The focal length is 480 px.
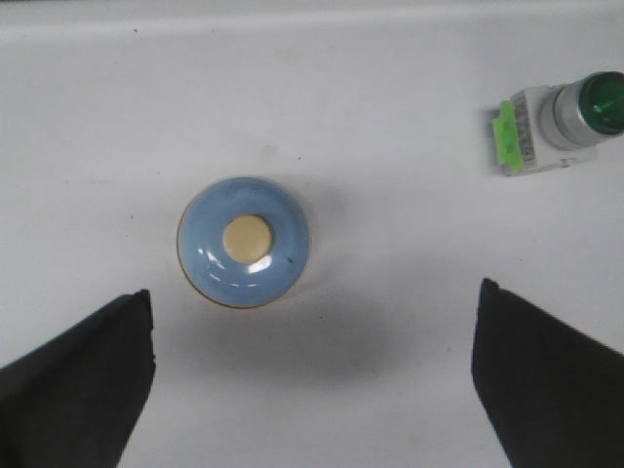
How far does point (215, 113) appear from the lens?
0.246 metres

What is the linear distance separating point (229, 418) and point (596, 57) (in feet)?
0.931

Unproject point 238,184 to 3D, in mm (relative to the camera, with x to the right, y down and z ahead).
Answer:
(-33, -12, 213)

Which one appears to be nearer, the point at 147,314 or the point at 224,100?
the point at 147,314

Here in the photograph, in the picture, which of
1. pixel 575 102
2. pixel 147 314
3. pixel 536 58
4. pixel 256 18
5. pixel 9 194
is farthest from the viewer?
pixel 536 58

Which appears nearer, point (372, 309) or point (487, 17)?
point (372, 309)

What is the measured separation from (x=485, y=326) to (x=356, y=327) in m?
0.148

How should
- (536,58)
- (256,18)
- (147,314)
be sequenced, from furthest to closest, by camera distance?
1. (536,58)
2. (256,18)
3. (147,314)

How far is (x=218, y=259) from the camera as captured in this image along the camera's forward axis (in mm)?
203

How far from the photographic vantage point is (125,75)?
0.787 feet

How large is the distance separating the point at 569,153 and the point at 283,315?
156 mm

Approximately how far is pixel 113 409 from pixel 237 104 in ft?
0.605

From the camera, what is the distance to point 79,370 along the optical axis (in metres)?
0.078

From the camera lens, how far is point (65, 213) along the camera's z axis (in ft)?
0.747

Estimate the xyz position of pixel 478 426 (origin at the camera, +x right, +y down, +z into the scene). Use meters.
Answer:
(0.086, 0.111, 0.250)

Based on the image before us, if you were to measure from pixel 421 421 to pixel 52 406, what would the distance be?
213mm

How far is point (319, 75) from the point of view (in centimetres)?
25.7

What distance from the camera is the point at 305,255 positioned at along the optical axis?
0.217 meters

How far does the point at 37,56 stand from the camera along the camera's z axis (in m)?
0.234

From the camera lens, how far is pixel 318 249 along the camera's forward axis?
0.247 m

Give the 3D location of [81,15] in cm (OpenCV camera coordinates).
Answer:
(-11.5, -9.8, 24.0)

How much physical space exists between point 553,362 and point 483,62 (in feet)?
0.749
